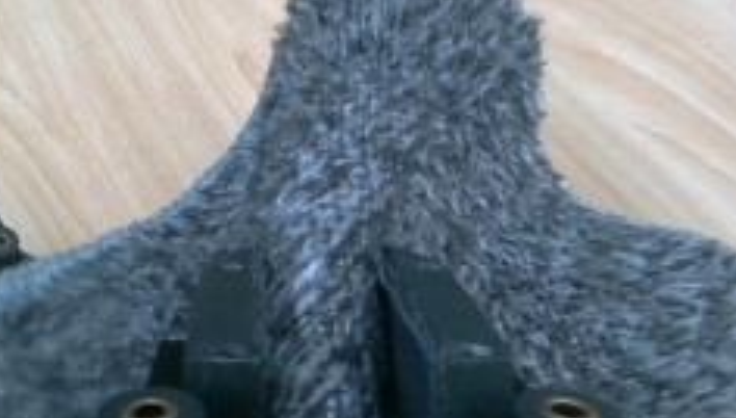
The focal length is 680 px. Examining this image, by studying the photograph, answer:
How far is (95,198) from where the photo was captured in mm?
275

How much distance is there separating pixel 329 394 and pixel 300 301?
0.013 metres

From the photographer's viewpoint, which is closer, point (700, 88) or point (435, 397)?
point (435, 397)

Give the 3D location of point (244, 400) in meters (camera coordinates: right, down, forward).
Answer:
(-0.013, 0.021, 0.072)

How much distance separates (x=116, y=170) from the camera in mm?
283

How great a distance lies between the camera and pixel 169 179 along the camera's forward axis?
10.98 inches

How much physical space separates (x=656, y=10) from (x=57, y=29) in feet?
0.905

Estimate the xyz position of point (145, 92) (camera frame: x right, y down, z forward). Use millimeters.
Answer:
(-103, -54, 305)

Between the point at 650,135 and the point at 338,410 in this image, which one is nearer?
the point at 338,410

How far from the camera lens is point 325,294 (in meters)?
0.090

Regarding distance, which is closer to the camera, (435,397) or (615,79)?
(435,397)

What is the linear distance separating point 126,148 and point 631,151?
0.204 m

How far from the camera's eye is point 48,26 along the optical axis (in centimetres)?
33.1

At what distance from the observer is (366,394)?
85 mm

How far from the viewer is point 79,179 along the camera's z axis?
281 millimetres

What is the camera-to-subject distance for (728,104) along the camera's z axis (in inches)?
11.28

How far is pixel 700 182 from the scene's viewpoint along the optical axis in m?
0.269

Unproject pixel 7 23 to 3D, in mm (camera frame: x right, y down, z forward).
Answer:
(-186, -97, 334)

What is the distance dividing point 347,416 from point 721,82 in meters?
0.262

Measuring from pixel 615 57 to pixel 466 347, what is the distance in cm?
25.5
